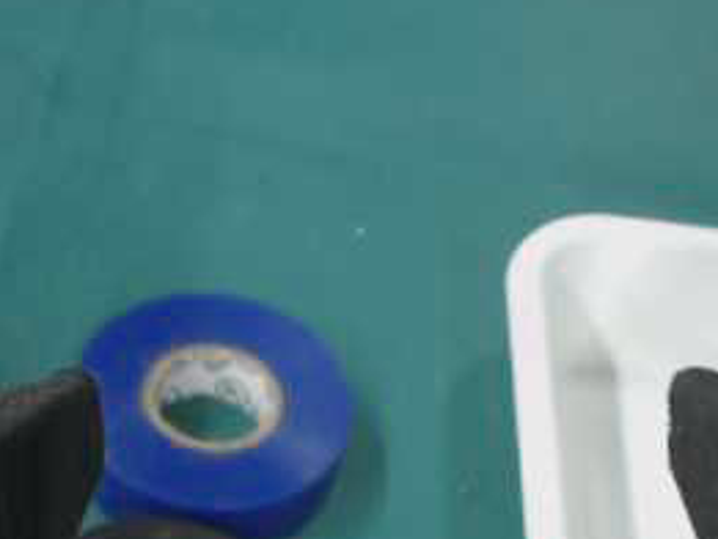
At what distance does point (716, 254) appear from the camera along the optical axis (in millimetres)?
499

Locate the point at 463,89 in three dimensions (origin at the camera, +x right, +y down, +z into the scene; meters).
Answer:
(0.035, -0.059, 0.591)

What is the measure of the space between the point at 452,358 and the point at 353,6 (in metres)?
0.157

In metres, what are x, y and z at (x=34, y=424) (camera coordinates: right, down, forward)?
(-0.025, 0.012, 0.136)

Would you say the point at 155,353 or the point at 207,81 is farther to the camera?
the point at 207,81

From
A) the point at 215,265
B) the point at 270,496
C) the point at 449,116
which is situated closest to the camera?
the point at 270,496

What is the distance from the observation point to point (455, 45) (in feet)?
1.987

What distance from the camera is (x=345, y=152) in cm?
55.9

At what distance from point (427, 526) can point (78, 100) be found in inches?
7.19

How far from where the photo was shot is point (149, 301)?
0.481 meters

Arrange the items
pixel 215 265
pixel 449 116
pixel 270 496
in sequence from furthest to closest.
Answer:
pixel 449 116, pixel 215 265, pixel 270 496

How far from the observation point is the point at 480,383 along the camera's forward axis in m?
0.502

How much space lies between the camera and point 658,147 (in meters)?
0.587

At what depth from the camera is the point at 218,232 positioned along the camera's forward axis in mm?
526

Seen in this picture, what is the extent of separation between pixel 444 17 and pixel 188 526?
24.7cm

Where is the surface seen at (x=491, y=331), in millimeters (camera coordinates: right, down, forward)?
(38, 18, 516)

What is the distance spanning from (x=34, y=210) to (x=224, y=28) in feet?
0.351

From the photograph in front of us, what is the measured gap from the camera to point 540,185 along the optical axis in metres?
0.564

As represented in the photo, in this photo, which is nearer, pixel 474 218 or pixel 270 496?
pixel 270 496

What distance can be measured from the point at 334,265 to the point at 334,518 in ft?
0.299

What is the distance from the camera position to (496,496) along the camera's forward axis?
0.474 metres

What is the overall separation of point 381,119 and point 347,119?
1.1cm
